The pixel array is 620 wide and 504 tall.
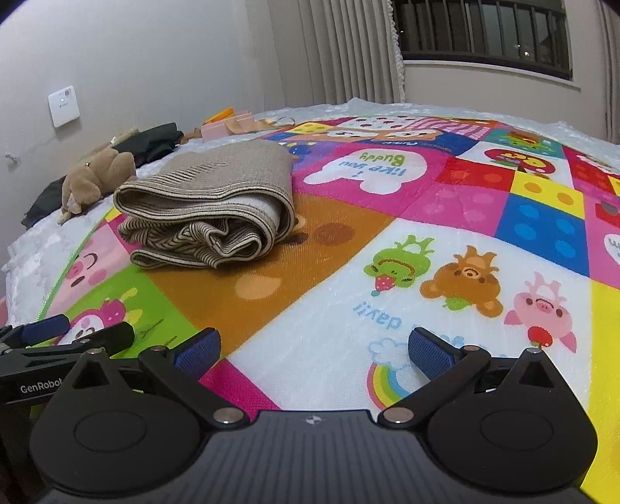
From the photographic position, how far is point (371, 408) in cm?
12.2

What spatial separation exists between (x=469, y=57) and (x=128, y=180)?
210.6cm

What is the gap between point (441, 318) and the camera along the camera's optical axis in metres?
0.159

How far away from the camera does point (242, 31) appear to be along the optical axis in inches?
51.89

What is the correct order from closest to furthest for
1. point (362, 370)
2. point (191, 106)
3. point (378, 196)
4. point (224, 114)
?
point (362, 370), point (378, 196), point (224, 114), point (191, 106)

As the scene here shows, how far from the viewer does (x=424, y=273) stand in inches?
7.66

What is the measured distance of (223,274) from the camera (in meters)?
0.222

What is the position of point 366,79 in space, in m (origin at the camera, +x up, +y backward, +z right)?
(1.318, -1.758, 0.390)

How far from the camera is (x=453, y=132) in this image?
1.700ft

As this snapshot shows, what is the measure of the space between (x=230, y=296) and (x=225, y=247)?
3.7cm

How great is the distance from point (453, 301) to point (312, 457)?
0.502 feet

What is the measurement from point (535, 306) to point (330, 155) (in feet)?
1.252

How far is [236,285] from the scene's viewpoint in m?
0.209

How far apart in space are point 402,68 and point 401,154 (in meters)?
1.831

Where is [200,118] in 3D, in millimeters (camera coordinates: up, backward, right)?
(778, -1346, -606)

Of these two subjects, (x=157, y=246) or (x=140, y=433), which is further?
(x=157, y=246)

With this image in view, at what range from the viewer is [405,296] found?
0.595 feet

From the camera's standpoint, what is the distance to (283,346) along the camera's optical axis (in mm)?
160

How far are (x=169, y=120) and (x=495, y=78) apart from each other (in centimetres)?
201.9

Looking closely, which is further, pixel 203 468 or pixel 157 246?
pixel 157 246

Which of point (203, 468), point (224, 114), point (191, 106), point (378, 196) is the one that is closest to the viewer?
point (203, 468)

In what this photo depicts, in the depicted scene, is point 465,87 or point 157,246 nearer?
point 157,246

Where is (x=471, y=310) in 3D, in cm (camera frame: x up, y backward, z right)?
(-2.9, -15.7, 9.8)
